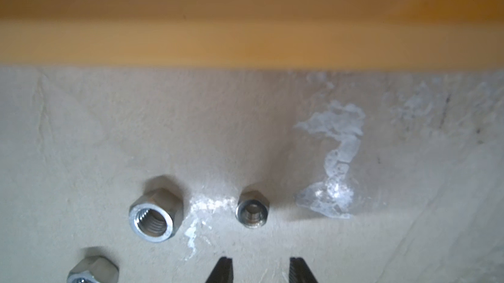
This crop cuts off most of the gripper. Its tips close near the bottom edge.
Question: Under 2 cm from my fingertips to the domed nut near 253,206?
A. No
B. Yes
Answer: A. No

